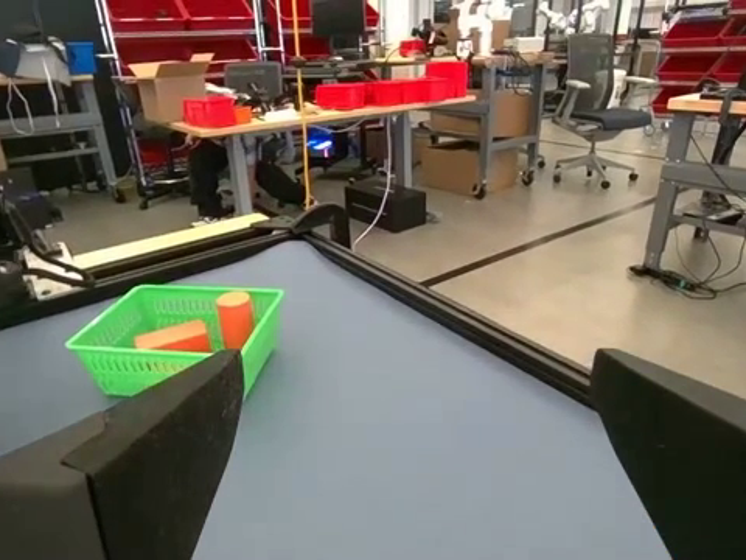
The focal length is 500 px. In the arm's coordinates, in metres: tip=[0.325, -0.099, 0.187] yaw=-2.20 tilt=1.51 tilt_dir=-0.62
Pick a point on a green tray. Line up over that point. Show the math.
Green tray: pixel (129, 364)
Going straight down, the gripper lands: below the picture
Offset right in the picture ≈ -0.208 m
Offset up in the picture ≈ 0.236 m
Picture right, in the arm's axes = (cos(yaw), sin(yaw)) = (cos(-2.20), sin(-2.20)) = (-0.589, -0.808)
Picture up, in the arm's axes = (-sin(yaw), cos(yaw)) = (0.808, -0.589)
Move = offset right × picture right + offset up × picture up = -0.208 × (-0.589, -0.808) + 0.236 × (0.808, -0.589) = (0.313, 0.029) m
New position = tip + move = (0.325, -0.099) + (0.313, 0.029) = (0.638, -0.070) m
Length of the move = √(0.313² + 0.029²) = 0.314 m
Lined up already (within 0.02 m)? 0.314 ≥ 0.02, so no
